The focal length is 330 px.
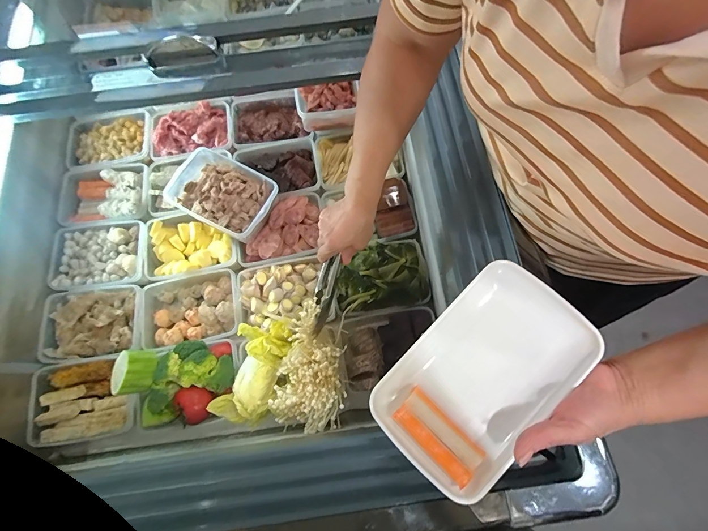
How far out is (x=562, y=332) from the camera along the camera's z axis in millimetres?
331

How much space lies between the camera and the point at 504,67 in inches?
8.59

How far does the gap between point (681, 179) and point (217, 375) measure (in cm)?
58.7

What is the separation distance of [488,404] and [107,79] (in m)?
0.77

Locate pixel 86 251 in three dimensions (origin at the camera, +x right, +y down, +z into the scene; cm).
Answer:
(-53.7, -2.8, 67.0)

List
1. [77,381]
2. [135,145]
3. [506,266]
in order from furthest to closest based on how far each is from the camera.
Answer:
[135,145]
[77,381]
[506,266]

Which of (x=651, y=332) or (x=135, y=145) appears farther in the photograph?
(x=651, y=332)

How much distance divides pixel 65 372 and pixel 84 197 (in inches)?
13.93

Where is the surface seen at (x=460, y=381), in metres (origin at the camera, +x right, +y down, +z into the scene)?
(0.107, 0.116, 0.335)

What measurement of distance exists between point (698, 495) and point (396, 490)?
1.34m

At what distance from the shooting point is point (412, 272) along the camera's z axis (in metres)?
0.62

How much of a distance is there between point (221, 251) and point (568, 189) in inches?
22.95

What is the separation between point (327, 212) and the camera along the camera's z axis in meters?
0.50

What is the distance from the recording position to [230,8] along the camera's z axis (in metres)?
0.85

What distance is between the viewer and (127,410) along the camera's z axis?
55.7 cm

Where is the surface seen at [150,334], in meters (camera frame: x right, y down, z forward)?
(-0.385, 0.131, 0.632)

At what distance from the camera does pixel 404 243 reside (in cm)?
64.6

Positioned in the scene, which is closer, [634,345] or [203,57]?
[203,57]

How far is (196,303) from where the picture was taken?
65.6 cm

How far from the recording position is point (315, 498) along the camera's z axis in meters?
0.34

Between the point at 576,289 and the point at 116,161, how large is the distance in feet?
2.97

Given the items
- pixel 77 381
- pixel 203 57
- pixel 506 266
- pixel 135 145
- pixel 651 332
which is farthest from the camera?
pixel 651 332
